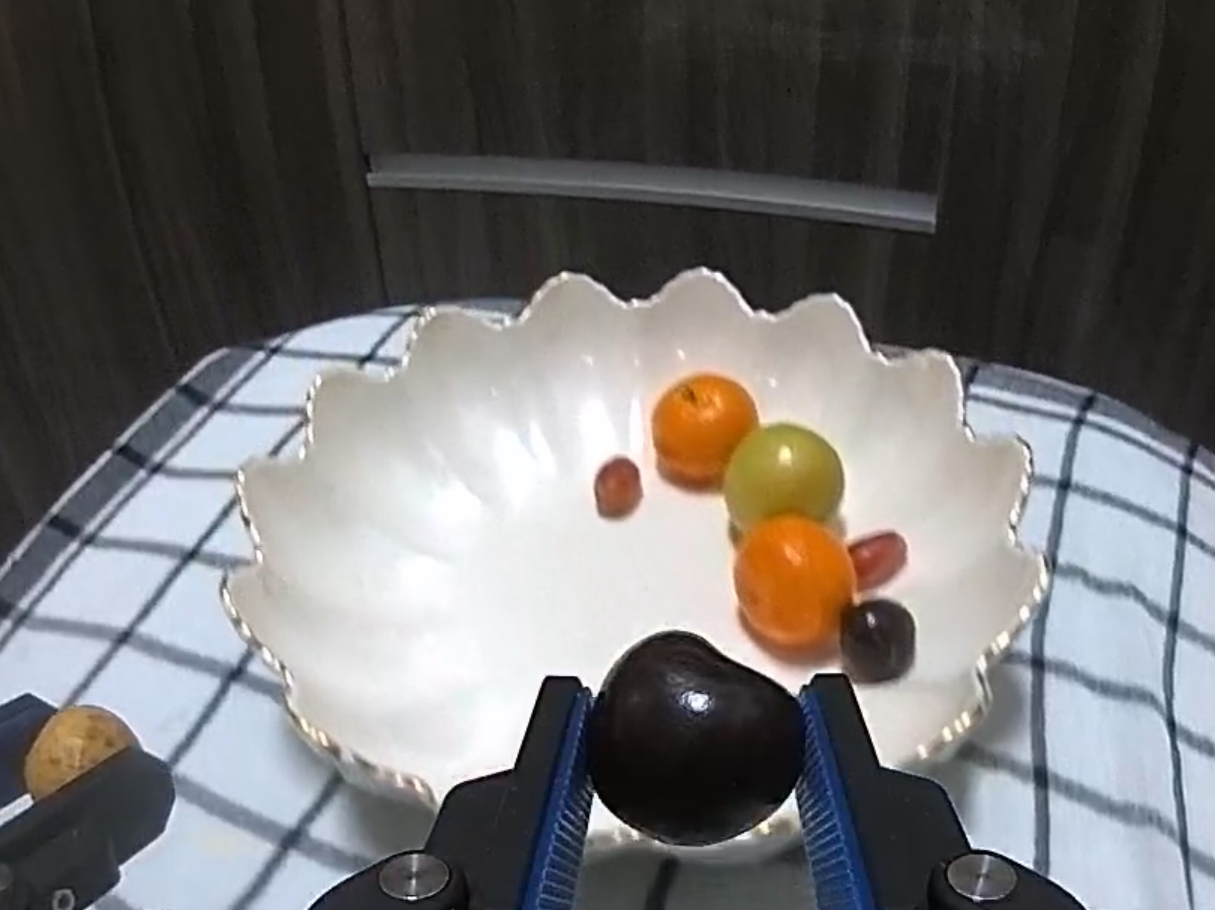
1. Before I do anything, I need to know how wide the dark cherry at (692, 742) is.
I'd estimate 26 mm.
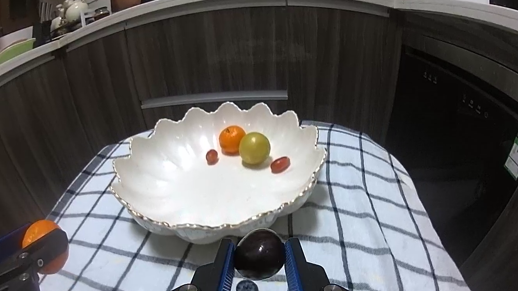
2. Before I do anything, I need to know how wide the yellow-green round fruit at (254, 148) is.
I'd estimate 46 mm.
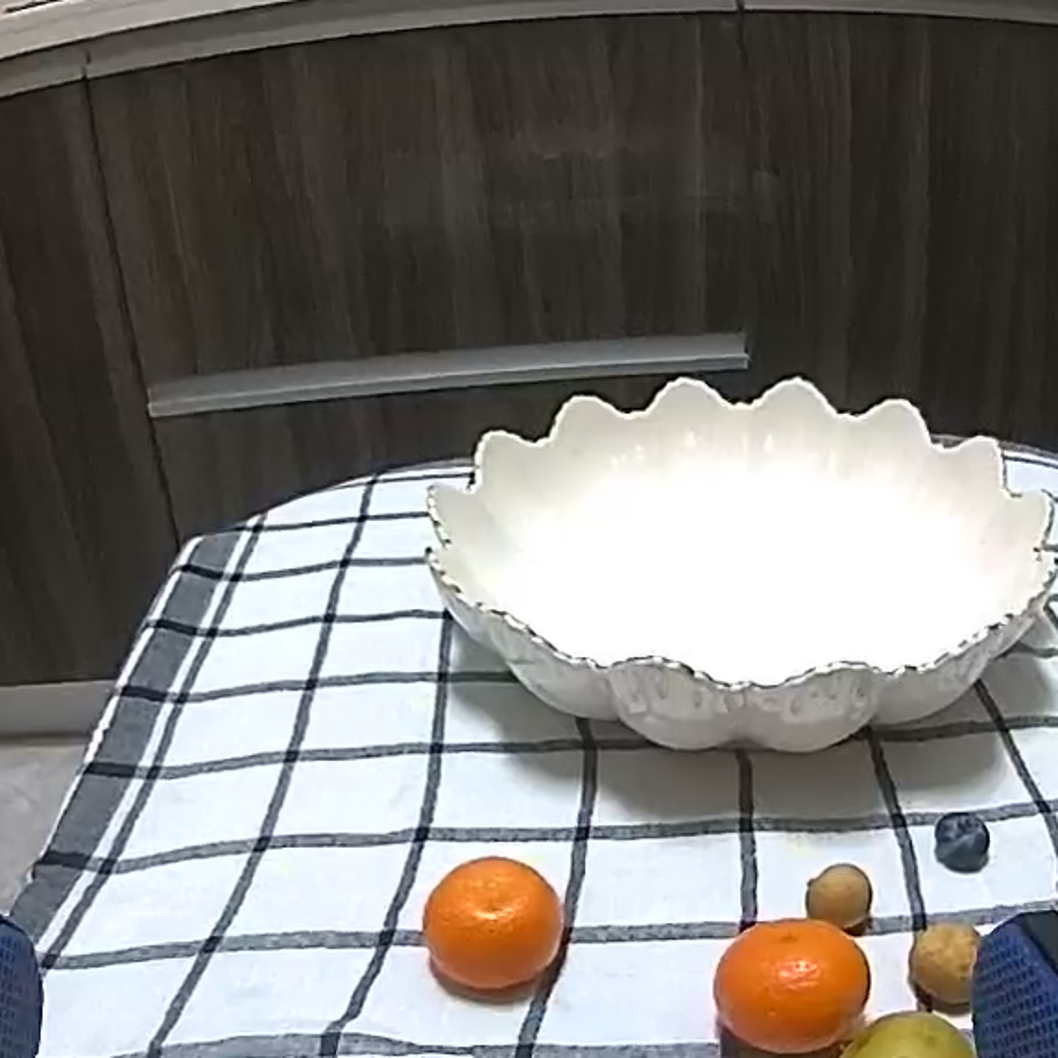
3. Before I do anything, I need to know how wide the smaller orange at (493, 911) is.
I'd estimate 45 mm.
